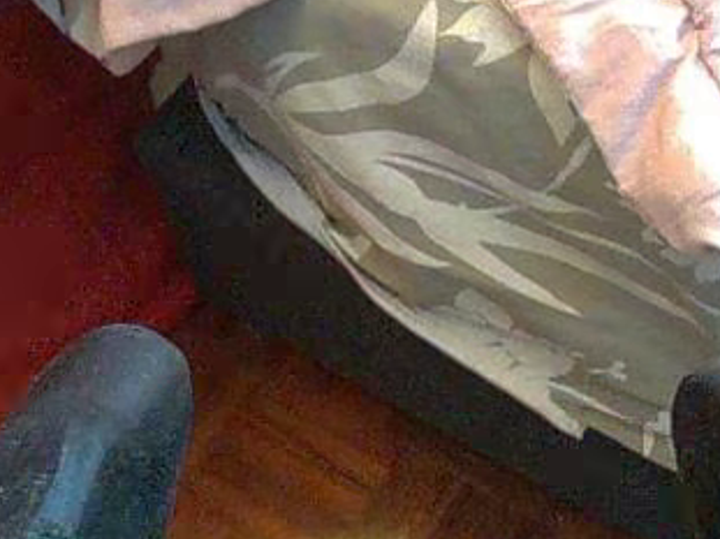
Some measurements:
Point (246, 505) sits 68.8cm from the camera.
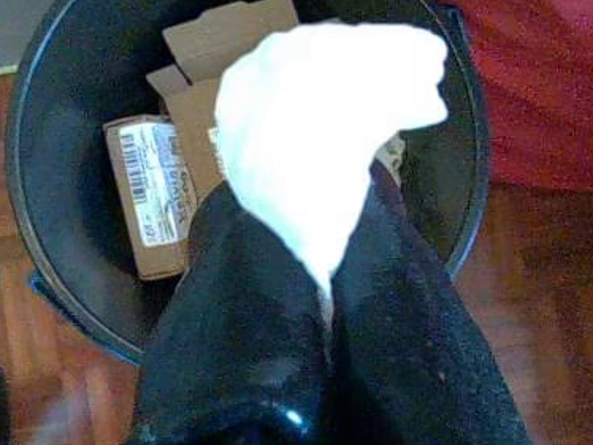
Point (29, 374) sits 65.3cm from the camera.
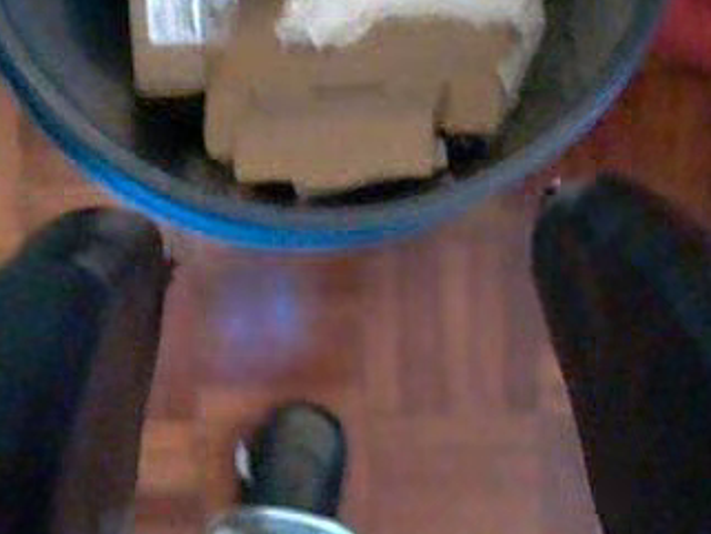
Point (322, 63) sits 49.5cm from the camera.
